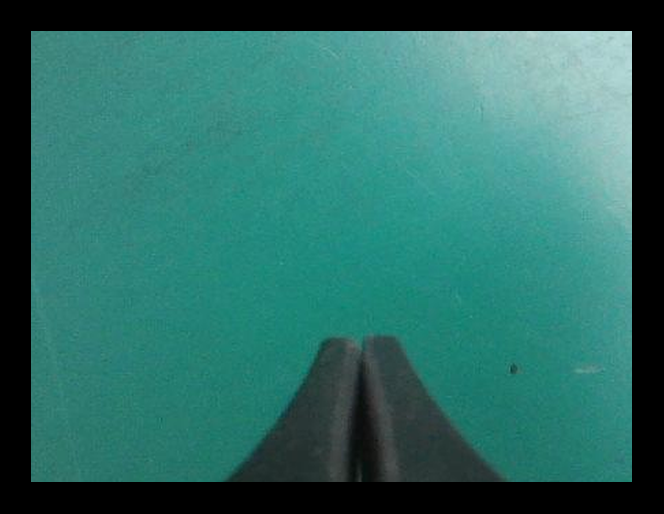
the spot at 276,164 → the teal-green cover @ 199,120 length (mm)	36
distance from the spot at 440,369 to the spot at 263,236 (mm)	84
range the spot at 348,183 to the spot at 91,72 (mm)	118
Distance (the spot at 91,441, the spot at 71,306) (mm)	61
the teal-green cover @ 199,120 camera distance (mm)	266
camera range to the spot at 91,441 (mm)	309
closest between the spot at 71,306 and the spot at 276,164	spot at 276,164
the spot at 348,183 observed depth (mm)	251
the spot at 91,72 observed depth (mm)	278
